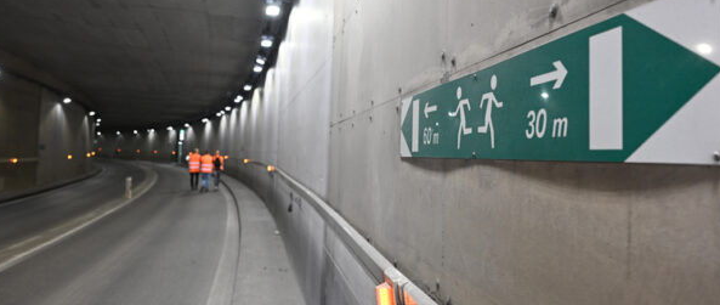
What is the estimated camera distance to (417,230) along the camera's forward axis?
208 cm

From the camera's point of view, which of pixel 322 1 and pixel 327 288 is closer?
pixel 327 288

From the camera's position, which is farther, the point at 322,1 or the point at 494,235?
the point at 322,1

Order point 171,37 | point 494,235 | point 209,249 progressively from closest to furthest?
1. point 494,235
2. point 209,249
3. point 171,37

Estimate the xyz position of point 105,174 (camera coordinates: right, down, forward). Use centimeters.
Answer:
(-1751, 151, 2611)

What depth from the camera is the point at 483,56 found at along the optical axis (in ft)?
5.02

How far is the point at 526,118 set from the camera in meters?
1.22

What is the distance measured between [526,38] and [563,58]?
233 millimetres

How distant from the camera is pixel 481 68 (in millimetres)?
1532

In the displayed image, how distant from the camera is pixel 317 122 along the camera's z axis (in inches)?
210

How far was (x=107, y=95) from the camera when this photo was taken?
2375 centimetres

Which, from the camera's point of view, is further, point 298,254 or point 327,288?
point 298,254

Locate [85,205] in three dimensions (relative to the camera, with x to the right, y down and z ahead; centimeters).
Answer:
(-876, 171, 1211)

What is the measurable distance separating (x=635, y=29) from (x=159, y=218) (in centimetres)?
1141

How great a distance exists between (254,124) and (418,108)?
15.3 metres

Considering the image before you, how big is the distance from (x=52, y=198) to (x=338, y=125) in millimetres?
14666

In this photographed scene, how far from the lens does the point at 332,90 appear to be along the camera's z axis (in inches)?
177

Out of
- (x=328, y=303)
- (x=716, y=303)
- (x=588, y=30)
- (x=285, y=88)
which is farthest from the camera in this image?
(x=285, y=88)

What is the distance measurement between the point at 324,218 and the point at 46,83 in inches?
769

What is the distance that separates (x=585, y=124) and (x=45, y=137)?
2255 centimetres

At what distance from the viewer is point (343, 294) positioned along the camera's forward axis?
3.29m

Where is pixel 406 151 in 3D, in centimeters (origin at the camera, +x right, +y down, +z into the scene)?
(27, -1, 220)

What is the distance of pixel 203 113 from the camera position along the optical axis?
1315 inches
